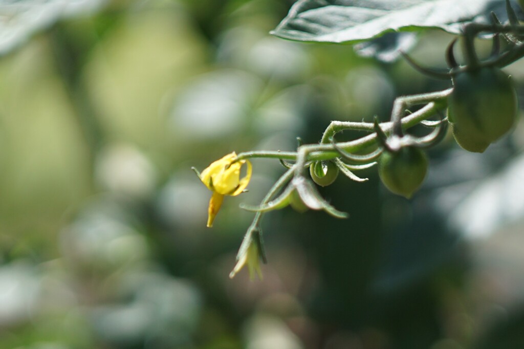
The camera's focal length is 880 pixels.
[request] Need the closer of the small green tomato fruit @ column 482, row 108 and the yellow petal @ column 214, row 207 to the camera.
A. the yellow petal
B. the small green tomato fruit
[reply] B
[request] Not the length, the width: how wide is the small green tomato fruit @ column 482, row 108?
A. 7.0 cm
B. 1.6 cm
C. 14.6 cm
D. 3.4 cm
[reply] B
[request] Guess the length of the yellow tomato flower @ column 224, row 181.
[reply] 1.7 cm.
